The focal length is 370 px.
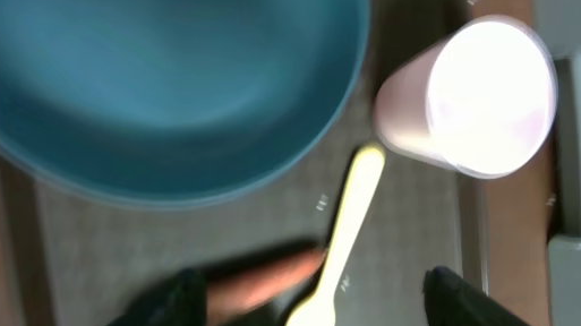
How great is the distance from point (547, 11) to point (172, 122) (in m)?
0.290

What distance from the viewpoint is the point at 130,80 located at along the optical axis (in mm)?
221

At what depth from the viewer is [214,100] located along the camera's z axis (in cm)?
23.1

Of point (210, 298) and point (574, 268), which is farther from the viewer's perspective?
point (574, 268)

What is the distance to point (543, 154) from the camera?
29.3cm

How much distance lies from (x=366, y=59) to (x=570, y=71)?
0.525 feet

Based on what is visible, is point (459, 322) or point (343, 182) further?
point (343, 182)

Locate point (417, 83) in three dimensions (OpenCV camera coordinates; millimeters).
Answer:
(65, -41, 185)

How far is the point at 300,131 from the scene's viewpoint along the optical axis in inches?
8.16

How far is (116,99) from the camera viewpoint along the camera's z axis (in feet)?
0.719

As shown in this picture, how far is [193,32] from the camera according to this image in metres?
0.227

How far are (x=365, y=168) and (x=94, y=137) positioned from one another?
165 millimetres

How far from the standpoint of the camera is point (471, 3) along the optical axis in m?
0.269

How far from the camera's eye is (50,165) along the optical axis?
174mm

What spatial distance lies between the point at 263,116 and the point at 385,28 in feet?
0.360

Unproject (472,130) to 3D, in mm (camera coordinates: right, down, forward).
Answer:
(94, -17, 184)

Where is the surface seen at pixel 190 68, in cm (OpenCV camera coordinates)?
(-6.1, -5.8, 22.8)

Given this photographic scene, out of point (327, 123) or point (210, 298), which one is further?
point (210, 298)

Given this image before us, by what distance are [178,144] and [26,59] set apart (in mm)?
88

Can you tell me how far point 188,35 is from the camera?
22.6 cm

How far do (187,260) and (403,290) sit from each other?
0.514 ft

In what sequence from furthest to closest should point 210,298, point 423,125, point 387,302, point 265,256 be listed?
point 387,302
point 265,256
point 210,298
point 423,125

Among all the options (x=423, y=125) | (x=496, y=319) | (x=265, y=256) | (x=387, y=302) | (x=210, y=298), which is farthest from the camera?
(x=387, y=302)
